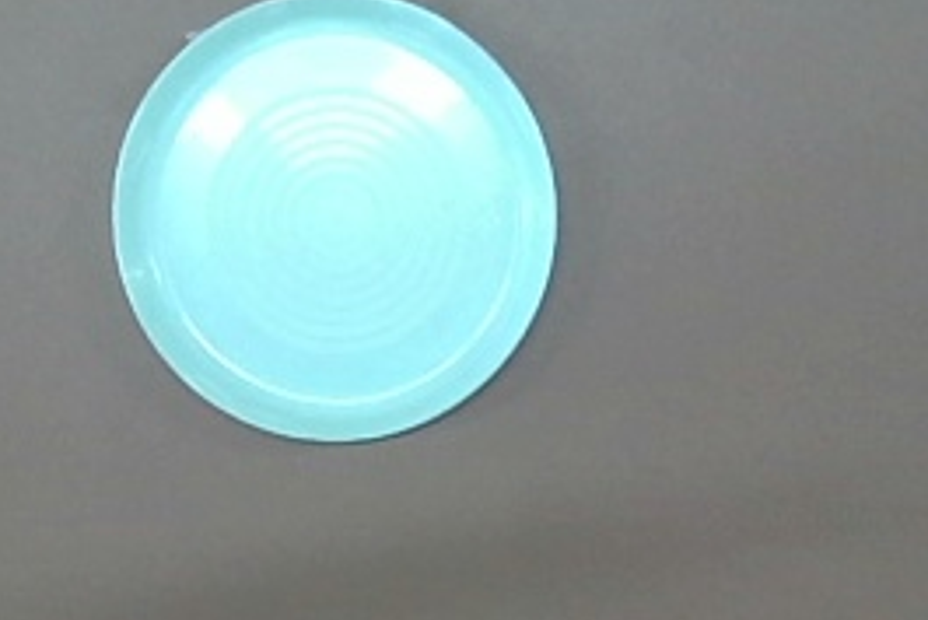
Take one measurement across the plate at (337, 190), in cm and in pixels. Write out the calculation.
Real size: about 18.5 cm
Edge pixels: (113, 215), (555, 215)
Size in the image = 555 - 113 = 442 px
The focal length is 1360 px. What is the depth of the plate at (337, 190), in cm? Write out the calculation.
Depth = focal length * real size / size in the image = 1360 * 18.5 / 442 = 56.9 cm
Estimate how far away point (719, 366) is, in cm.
58.7
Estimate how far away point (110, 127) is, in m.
0.572
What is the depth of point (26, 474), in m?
0.596
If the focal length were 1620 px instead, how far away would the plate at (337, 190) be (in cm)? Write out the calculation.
Depth = focal length * real size / size in the image = 1620 * 18.5 / 442 = 67.8 cm
